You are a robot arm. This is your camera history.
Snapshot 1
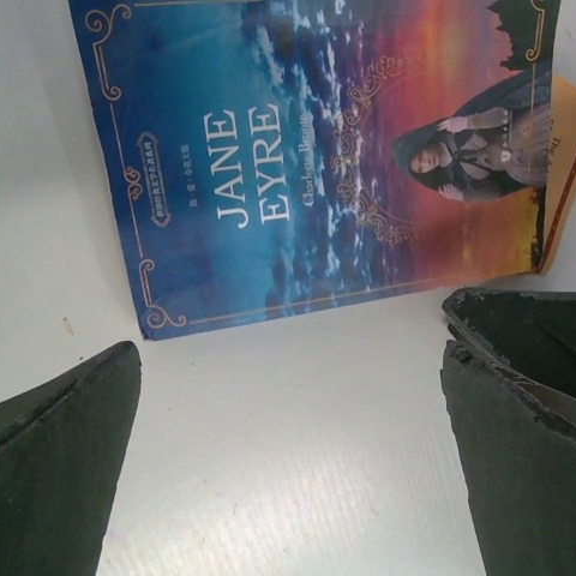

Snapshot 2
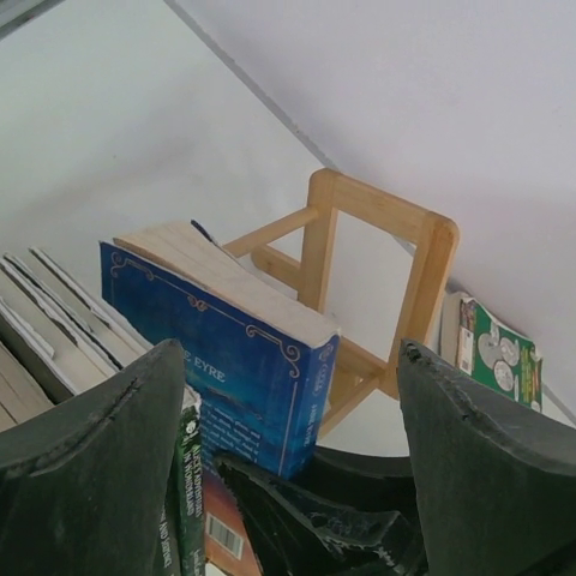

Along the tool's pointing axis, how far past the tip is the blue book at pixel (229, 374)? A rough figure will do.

0.05 m

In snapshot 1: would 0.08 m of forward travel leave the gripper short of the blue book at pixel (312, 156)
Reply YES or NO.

YES

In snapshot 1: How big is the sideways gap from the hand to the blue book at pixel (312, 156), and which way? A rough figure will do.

0.01 m right

